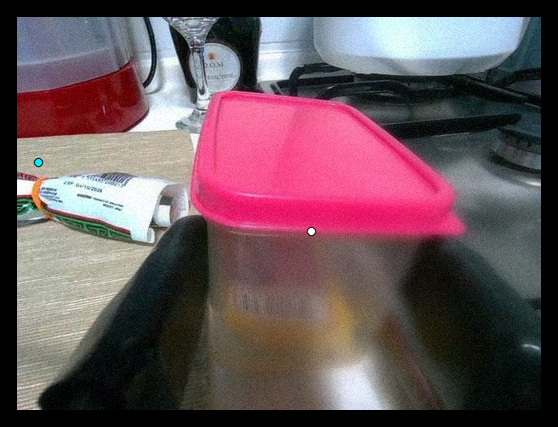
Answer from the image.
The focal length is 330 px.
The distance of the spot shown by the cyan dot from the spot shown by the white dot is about 25.3 cm.
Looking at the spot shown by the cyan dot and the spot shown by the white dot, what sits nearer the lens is the spot shown by the white dot.
